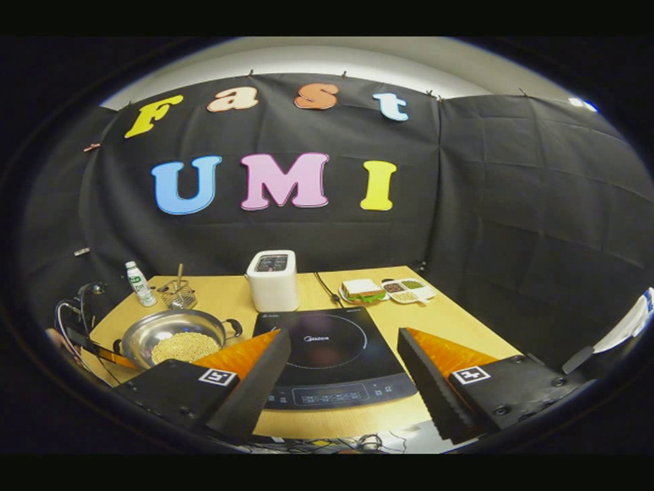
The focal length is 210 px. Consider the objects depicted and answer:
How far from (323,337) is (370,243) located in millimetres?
709

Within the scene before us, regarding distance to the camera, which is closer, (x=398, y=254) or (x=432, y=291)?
(x=432, y=291)

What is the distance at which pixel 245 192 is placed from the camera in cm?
82.2

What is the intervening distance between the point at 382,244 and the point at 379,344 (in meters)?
0.738

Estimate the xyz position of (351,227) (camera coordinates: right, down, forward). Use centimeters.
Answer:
(11.3, -9.7, 97.2)

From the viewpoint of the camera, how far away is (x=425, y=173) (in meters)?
0.965

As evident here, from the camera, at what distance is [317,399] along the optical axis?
0.748ft

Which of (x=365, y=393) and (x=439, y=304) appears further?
(x=439, y=304)

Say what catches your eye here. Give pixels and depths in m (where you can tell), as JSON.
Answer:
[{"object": "white appliance", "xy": [272, 280], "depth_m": 0.487}, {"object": "snack tray", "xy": [406, 289], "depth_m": 0.644}, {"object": "induction cooktop", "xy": [332, 352], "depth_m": 0.347}, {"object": "pot", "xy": [178, 337]}, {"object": "sandwich plate", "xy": [362, 290], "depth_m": 0.586}]

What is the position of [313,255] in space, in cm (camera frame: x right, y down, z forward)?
(-6.6, 5.2, 97.3)

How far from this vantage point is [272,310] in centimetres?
51.6

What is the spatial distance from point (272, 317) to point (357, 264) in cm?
65.4

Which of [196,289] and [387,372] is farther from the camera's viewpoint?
[196,289]

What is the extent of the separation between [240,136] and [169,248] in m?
0.690

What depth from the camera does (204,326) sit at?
411 millimetres

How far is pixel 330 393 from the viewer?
9.50 inches

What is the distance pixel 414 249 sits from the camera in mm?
1099

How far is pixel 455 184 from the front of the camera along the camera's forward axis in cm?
90.2
